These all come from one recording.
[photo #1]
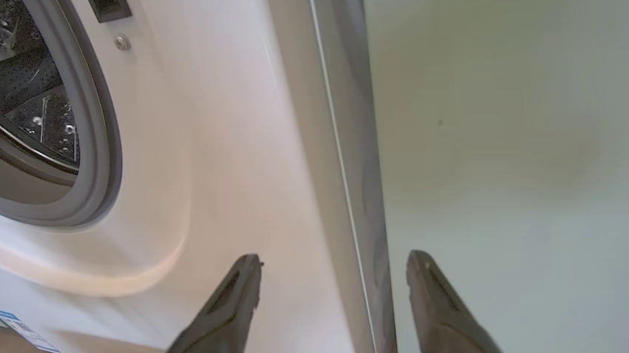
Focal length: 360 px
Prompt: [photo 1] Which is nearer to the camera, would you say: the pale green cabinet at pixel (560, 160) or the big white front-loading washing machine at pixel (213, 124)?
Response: pale green cabinet

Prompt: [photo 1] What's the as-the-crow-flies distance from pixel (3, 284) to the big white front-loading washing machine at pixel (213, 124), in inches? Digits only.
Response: 18.7

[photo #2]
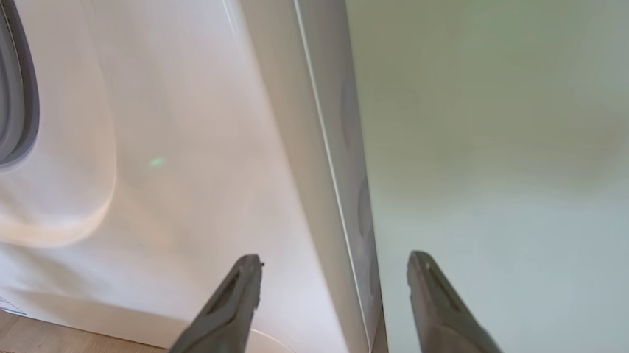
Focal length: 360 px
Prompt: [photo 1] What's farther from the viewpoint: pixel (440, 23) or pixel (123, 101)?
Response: pixel (123, 101)

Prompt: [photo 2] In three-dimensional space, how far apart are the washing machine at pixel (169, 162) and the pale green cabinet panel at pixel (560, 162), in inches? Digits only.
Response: 7.6

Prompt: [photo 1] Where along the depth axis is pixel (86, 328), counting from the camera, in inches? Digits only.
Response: 18.7

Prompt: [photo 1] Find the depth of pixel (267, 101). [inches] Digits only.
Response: 7.4

